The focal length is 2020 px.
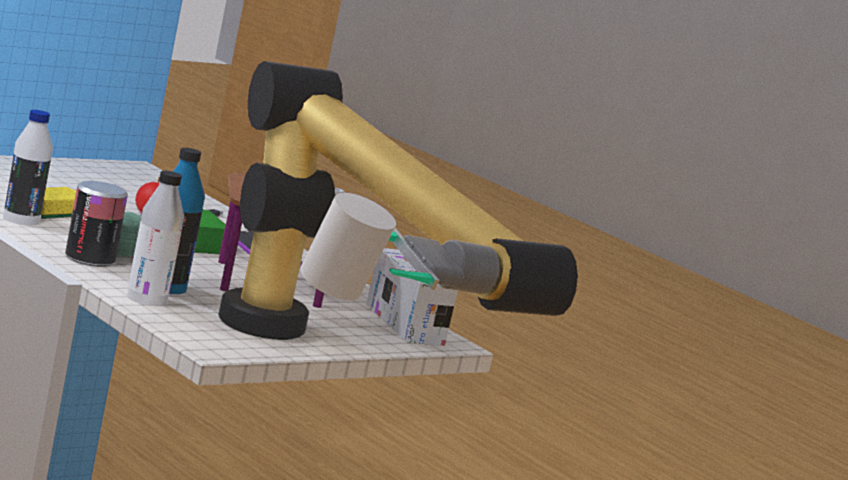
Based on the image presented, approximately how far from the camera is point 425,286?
2.870 metres

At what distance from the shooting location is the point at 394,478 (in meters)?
4.139

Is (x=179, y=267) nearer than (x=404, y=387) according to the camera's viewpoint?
Yes

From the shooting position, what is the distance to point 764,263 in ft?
20.811

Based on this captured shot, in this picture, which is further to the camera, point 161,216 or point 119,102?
point 119,102

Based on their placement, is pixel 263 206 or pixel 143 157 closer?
pixel 263 206

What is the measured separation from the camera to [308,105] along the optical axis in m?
2.737

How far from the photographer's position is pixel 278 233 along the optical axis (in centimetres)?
274.7

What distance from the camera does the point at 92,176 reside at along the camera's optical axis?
3.425m

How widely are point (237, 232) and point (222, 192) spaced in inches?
130.02

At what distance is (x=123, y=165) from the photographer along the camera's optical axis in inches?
139.79

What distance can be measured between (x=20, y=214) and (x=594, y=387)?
7.590 feet

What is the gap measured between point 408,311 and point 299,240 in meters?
0.221

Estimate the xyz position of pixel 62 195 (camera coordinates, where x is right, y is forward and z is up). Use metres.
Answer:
(-0.562, 3.141, 0.069)

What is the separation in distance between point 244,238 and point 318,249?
77.4 centimetres

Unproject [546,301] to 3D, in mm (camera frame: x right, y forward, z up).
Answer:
(159, 2630, -80)

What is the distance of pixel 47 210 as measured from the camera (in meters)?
3.100
